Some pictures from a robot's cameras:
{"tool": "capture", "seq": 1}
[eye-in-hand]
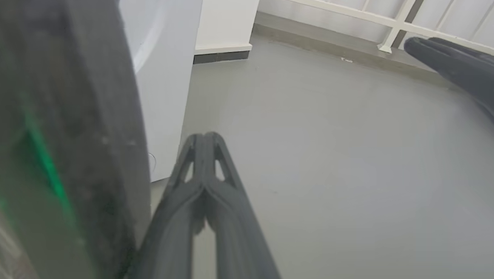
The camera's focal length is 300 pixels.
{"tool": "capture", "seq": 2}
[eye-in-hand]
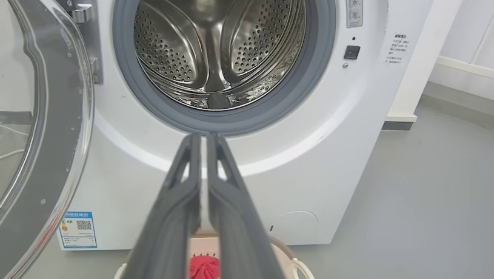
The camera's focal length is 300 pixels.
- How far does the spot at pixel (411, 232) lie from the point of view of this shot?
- 2.8 ft
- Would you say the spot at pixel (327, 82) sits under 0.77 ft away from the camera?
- no
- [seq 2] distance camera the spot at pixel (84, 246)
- 2.0 ft
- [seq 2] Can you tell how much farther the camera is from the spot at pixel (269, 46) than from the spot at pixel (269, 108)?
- 1.1 ft
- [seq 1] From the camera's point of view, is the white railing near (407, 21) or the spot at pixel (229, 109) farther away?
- the white railing near (407, 21)
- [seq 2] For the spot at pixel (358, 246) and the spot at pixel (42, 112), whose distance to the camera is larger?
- the spot at pixel (358, 246)
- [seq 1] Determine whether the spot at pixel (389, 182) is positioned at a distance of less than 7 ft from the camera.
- yes
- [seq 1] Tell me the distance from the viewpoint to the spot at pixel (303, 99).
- 4.1 ft
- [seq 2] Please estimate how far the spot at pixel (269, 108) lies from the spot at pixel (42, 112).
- 1.1 ft
